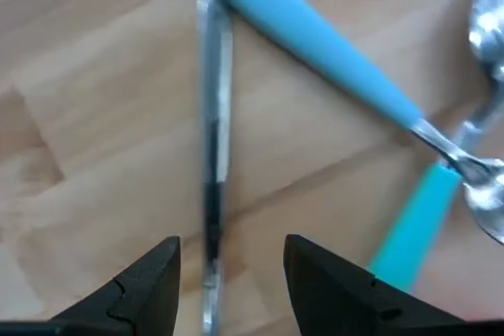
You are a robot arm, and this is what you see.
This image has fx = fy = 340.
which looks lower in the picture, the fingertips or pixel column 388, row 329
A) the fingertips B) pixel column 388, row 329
B
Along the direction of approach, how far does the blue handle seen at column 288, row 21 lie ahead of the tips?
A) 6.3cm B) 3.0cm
B
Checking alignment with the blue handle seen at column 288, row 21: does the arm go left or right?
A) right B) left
A
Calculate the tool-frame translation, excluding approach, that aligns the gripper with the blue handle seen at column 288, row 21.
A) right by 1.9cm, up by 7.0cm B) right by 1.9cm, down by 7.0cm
A
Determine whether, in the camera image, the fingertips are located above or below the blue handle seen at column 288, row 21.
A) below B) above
A
